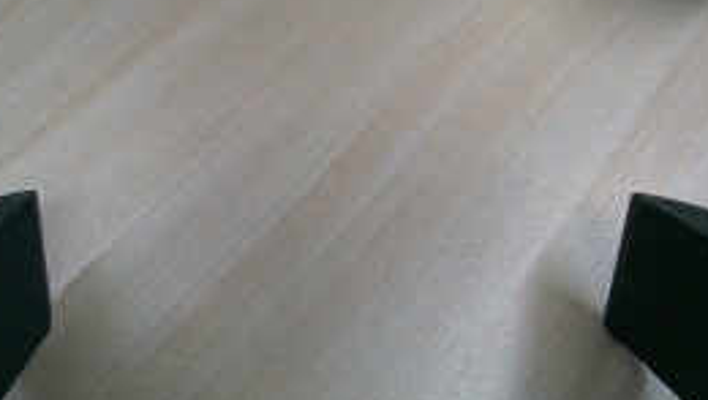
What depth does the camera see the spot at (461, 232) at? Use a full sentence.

The spot at (461, 232) appears at a camera distance of 11.1 cm.

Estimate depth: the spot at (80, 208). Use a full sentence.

The spot at (80, 208) lies at roughly 10.3 cm from the camera.

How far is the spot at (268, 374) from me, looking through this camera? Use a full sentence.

Measured from the camera, the spot at (268, 374) is 9.6 cm away.

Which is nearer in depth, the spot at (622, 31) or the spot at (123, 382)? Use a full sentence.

Between the spot at (622, 31) and the spot at (123, 382), the one that comes first in depth is the spot at (123, 382).

